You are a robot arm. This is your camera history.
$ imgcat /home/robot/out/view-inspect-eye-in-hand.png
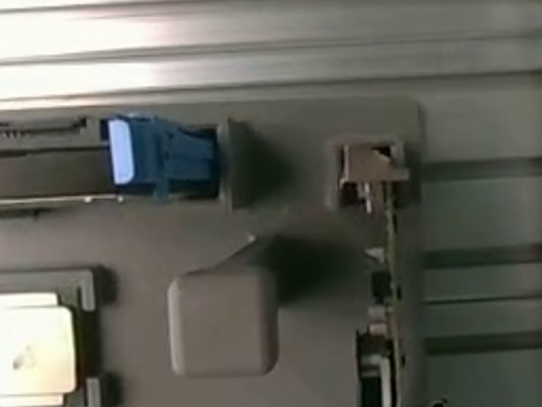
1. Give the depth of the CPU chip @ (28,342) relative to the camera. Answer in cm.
36.9 cm
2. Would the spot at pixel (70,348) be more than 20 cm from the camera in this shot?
yes
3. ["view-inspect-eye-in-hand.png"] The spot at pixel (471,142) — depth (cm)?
36.8 cm
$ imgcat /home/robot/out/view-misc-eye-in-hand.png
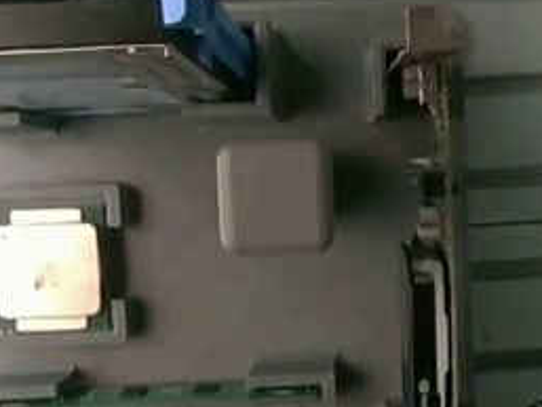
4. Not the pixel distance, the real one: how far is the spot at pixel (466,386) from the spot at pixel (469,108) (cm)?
12.2 cm
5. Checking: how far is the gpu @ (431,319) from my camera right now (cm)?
27.2 cm
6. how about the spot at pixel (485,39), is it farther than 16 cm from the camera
yes
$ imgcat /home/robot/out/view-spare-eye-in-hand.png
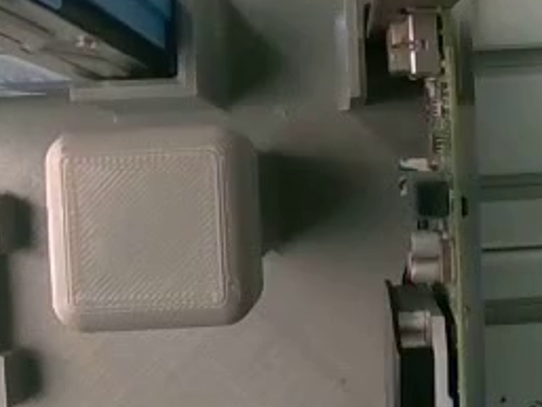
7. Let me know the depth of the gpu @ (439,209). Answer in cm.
18.1 cm
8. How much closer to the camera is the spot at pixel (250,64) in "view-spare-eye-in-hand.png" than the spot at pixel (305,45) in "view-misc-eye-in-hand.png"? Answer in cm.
9.2 cm
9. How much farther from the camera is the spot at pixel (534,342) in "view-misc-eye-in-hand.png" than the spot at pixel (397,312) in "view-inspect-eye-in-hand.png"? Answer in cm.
5.8 cm
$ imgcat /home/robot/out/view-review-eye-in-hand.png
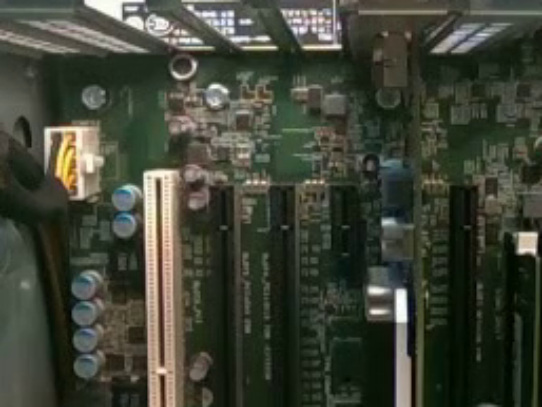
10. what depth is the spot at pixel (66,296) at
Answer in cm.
29.6 cm
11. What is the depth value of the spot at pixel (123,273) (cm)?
29.4 cm
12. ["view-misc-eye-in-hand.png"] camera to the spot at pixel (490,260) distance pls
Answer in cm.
35.0 cm
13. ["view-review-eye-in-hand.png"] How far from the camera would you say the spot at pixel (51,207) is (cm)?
24.4 cm
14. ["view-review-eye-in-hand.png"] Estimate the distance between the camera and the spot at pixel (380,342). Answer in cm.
21.6 cm
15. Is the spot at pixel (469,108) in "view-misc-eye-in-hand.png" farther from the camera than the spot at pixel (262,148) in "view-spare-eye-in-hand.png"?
yes
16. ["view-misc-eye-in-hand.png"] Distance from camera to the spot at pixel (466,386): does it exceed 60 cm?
no
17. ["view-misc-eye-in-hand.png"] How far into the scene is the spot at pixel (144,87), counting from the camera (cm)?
27.5 cm
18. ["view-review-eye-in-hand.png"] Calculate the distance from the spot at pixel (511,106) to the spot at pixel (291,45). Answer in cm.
7.9 cm
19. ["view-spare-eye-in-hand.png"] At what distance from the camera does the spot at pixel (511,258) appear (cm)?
25.7 cm
